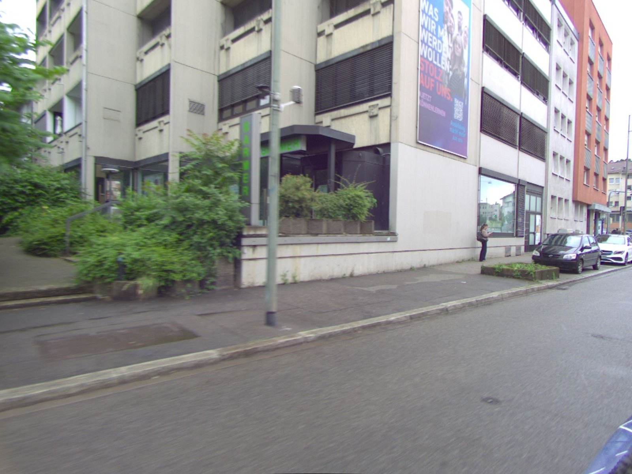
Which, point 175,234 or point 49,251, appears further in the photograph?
point 49,251

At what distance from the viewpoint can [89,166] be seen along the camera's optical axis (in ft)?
56.1

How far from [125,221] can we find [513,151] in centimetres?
1860

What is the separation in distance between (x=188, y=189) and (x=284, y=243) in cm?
263

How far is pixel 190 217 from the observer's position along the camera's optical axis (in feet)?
27.6

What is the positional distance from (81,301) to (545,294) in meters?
10.3

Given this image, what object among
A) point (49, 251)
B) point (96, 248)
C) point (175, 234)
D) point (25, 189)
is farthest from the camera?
point (25, 189)

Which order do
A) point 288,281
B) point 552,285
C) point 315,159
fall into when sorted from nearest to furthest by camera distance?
point 288,281 → point 552,285 → point 315,159

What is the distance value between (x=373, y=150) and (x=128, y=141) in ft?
38.3

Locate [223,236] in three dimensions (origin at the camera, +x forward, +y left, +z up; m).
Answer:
(8.11, 1.91, 0.02)

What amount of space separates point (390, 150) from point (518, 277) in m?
5.56

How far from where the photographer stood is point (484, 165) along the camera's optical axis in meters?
17.3

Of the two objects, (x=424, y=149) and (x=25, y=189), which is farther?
(x=25, y=189)

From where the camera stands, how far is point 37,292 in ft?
21.7

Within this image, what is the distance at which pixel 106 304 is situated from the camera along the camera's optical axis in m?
6.66

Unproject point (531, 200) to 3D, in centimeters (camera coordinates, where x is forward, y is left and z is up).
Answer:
(2258, -1242, 201)

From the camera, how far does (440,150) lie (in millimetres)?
14769

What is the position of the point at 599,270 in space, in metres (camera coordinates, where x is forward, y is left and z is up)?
(15.34, -11.12, -1.25)

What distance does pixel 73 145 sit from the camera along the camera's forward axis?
727 inches

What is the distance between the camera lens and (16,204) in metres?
14.7

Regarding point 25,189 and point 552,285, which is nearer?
point 552,285

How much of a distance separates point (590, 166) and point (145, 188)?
35044mm

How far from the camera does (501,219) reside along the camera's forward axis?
1985cm
